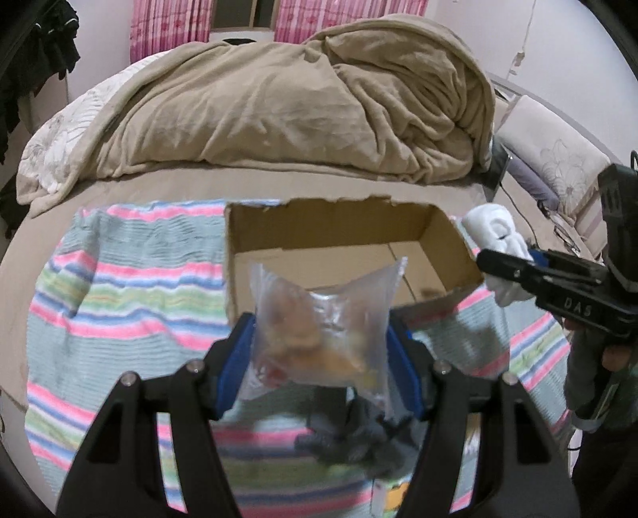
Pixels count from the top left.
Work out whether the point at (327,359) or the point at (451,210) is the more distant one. The point at (451,210) is deeper.
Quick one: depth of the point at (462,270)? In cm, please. About 24.7cm.
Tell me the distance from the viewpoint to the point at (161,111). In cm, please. That's 30.8cm.
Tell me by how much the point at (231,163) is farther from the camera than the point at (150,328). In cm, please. The point at (231,163) is farther by 22.6cm.
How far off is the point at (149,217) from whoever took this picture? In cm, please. I'd say 25.7cm.
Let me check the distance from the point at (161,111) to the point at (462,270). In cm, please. Best guess: 52.6cm.
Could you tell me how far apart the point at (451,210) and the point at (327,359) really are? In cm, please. I get 49.4cm.
